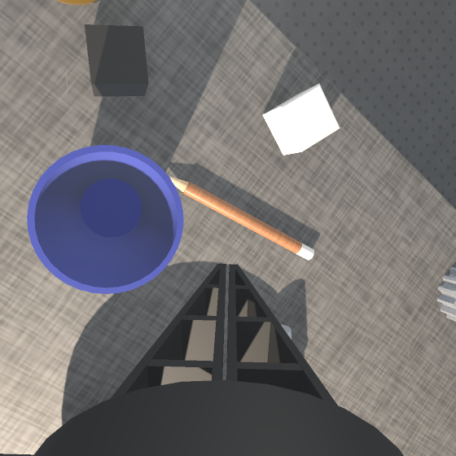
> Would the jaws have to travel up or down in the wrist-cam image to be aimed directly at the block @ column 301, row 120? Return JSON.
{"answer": "up"}
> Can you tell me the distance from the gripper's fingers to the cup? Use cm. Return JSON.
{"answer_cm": 16.4}
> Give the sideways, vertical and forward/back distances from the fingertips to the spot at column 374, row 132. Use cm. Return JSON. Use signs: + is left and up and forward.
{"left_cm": -12.5, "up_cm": 1.8, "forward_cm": 22.0}
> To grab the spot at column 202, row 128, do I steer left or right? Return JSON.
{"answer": "left"}
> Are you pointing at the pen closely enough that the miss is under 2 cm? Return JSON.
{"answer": false}
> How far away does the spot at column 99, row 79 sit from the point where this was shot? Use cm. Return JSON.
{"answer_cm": 24.0}
